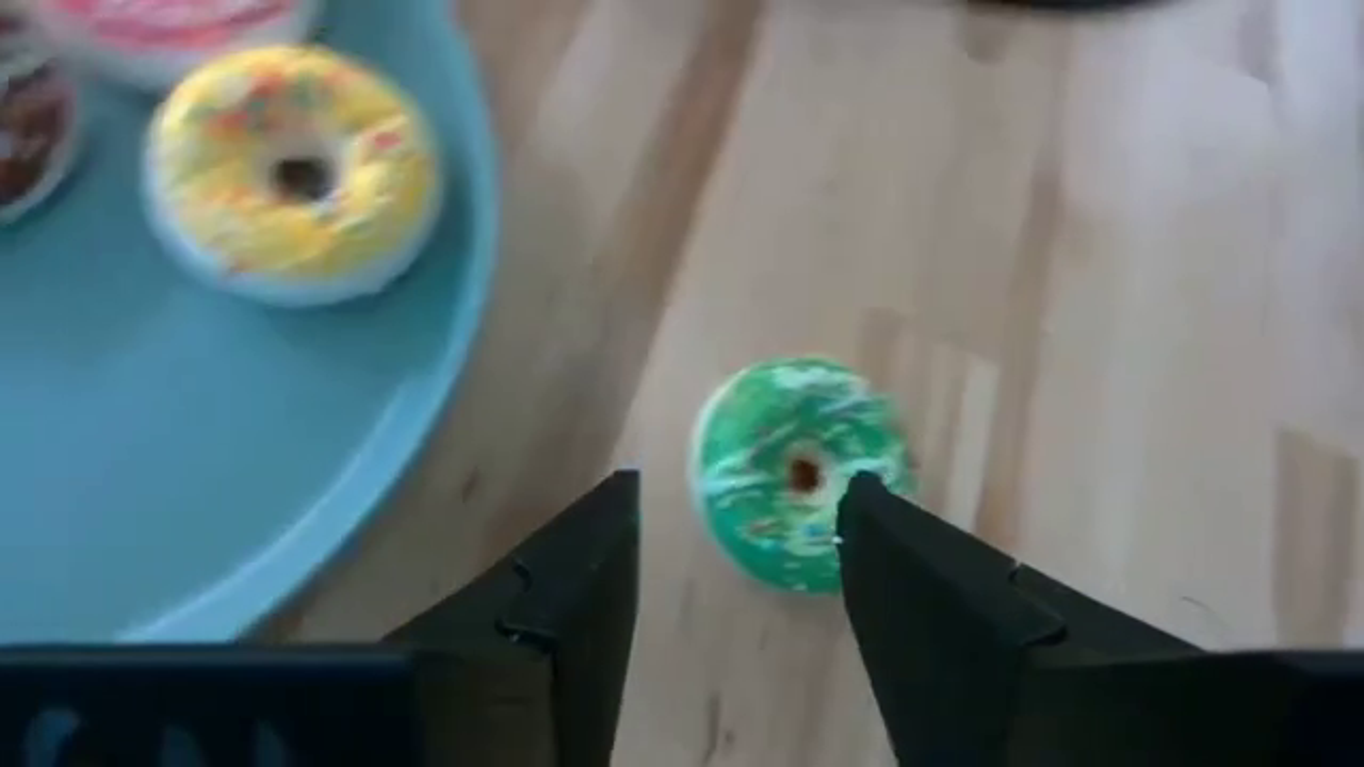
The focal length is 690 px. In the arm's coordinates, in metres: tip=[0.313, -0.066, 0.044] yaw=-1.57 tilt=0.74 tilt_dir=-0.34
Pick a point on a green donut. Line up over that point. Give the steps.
Green donut: at (800, 469)
Spot straight below the gripper: (704, 530)
Gap right in the picture ≈ 0.020 m
Gap up in the picture ≈ 0.013 m
Picture right, in the arm's axes = (cos(yaw), sin(yaw)) = (cos(-1.57), sin(-1.57)) = (0.001, -1.000)
Picture up, in the arm's axes = (-sin(yaw), cos(yaw)) = (1.000, 0.001)
Move = gap right × picture right + gap up × picture up = 0.020 × (0.001, -1.000) + 0.013 × (1.000, 0.001) = (0.013, -0.020) m
Target = tip + move = (0.313, -0.066) + (0.013, -0.020) = (0.326, -0.086) m
Length of the move = √(0.013² + (-0.020)²) = 0.024 m
Lined up already (within 0.02 m)? 0.024 ≥ 0.02, so no
